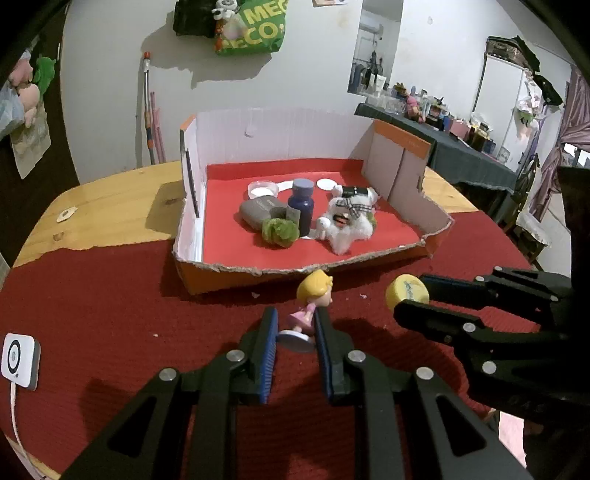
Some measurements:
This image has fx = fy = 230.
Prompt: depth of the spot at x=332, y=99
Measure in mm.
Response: 1105mm

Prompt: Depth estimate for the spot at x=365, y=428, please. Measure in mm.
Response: 46mm

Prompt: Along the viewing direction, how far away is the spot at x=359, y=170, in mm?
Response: 363mm

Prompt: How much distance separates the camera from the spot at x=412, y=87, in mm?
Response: 1038mm

